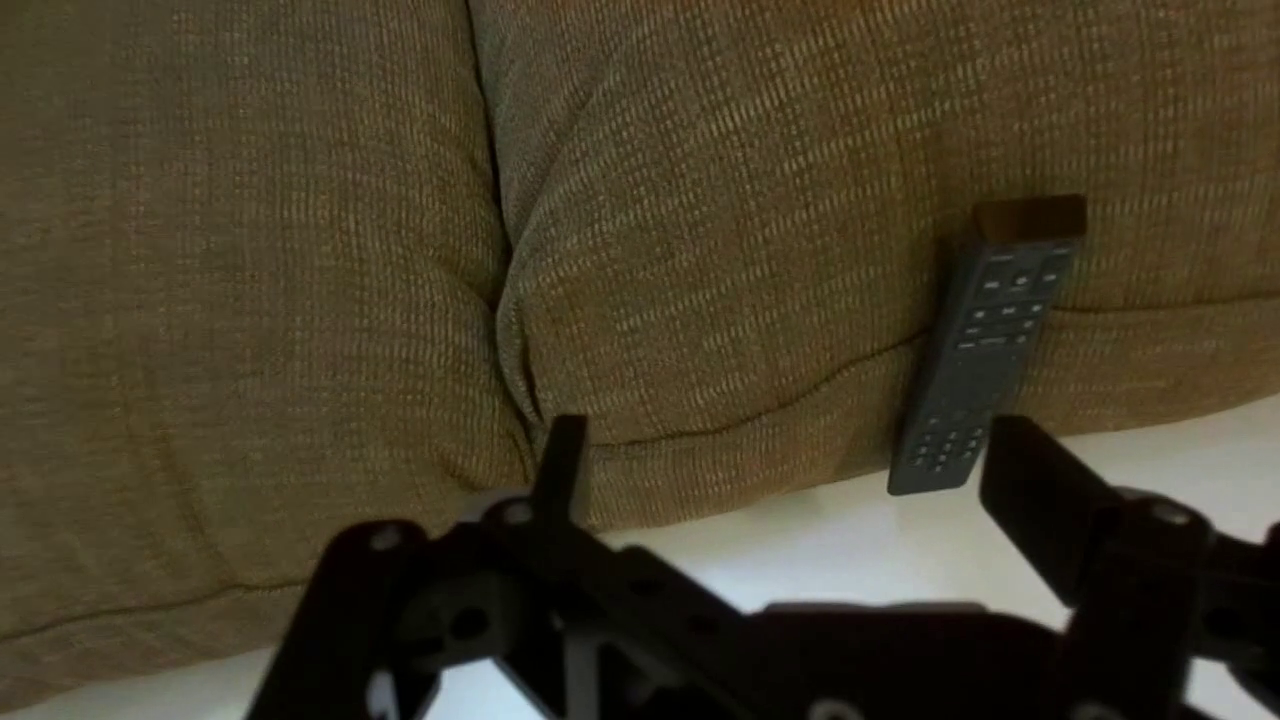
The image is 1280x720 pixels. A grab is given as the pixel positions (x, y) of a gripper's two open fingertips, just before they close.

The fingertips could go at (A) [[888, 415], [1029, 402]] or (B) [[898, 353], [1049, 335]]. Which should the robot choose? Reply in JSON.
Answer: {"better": "B", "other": "slips"}

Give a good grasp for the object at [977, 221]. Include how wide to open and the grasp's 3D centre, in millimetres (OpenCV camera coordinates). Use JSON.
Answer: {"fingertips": [[909, 323], [1053, 313]], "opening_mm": 66, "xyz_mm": [150, -20, 326]}

